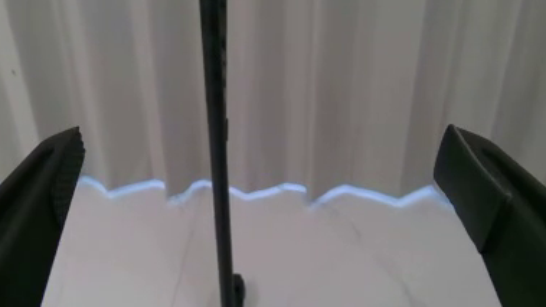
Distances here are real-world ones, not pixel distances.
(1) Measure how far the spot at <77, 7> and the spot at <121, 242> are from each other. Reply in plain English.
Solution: The distance separating the spot at <77, 7> and the spot at <121, 242> is roughly 59.1 centimeters.
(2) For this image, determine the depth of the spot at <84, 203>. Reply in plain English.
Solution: From the lens, the spot at <84, 203> is about 126.4 centimeters away.
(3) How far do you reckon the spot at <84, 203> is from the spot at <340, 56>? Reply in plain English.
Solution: Taking depth into account, the spot at <84, 203> and the spot at <340, 56> are 79.5 centimeters apart.
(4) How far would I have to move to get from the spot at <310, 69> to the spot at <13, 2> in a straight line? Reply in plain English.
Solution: The spot at <310, 69> and the spot at <13, 2> are 73.9 centimeters apart.
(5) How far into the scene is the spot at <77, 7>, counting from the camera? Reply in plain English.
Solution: Relative to the camera, the spot at <77, 7> sits at a depth of 108.6 centimeters.
